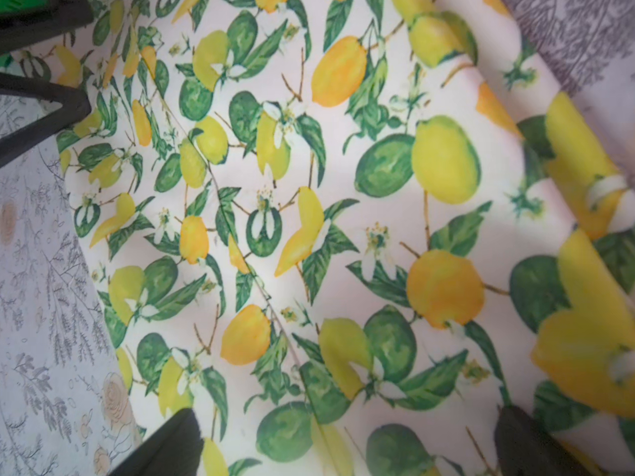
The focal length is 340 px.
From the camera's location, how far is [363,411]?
0.114 m

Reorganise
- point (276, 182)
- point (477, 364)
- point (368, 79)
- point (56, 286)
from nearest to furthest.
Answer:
1. point (477, 364)
2. point (368, 79)
3. point (276, 182)
4. point (56, 286)

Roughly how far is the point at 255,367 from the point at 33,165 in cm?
29.5

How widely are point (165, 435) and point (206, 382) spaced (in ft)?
0.243

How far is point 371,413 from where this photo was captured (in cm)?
11.3

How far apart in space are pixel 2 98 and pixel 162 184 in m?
0.303

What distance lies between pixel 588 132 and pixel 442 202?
1.62 inches

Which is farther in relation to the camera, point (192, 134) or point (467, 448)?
point (192, 134)

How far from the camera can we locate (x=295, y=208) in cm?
13.5

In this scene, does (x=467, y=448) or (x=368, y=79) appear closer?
(x=467, y=448)

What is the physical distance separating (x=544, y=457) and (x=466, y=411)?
26 mm

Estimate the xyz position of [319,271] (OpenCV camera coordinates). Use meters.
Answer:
(0.001, 0.012, 0.125)

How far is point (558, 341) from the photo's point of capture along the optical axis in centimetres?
8.0

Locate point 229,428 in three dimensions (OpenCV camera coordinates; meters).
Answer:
(-0.036, 0.075, 0.145)

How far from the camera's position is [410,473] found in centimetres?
10.4

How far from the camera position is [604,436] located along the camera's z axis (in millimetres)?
74

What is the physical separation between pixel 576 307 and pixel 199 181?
159 mm

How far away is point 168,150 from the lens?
0.189 m

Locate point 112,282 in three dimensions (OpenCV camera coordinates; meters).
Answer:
(-0.116, 0.024, 0.204)

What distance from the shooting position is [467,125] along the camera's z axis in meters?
0.094

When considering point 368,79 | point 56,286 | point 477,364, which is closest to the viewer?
point 477,364

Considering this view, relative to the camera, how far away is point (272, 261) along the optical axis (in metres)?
0.141
